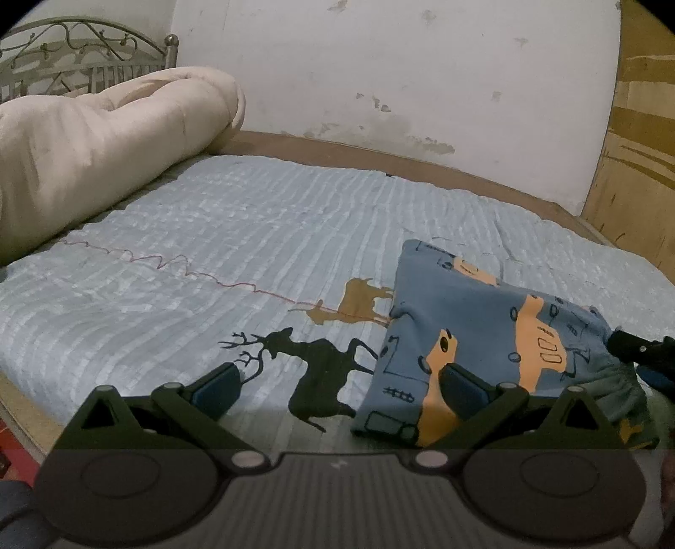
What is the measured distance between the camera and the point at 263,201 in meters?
0.407

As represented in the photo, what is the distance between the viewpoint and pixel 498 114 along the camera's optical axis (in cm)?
109.7

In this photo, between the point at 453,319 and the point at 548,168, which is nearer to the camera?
the point at 453,319

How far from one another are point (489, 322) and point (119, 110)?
0.567m

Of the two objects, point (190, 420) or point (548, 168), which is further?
point (548, 168)

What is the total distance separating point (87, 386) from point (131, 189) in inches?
15.74

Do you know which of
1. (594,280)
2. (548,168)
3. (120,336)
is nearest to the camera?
(120,336)

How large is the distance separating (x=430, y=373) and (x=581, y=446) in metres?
0.099

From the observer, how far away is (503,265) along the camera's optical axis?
350mm

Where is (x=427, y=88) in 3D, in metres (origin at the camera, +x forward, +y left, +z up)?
(1.114, -0.364, 0.882)

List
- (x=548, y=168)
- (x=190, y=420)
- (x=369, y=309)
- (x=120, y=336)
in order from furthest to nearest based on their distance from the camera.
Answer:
(x=548, y=168)
(x=369, y=309)
(x=120, y=336)
(x=190, y=420)

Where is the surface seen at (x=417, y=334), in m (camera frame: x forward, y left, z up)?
(0.176, -0.042, -0.025)

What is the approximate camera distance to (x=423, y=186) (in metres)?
0.596

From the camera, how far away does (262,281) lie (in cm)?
24.0

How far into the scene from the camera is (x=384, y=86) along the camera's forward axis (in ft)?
3.772

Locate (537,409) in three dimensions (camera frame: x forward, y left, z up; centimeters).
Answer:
(8.0, -6.1, -3.7)

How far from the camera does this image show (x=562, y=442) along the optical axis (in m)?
0.055

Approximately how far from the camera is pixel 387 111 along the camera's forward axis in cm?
121.3

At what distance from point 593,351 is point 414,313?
0.155m

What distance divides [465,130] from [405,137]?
0.898 feet

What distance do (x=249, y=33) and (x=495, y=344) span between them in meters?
1.650

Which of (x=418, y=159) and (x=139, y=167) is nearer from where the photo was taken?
(x=139, y=167)

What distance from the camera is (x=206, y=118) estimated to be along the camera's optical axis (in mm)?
563
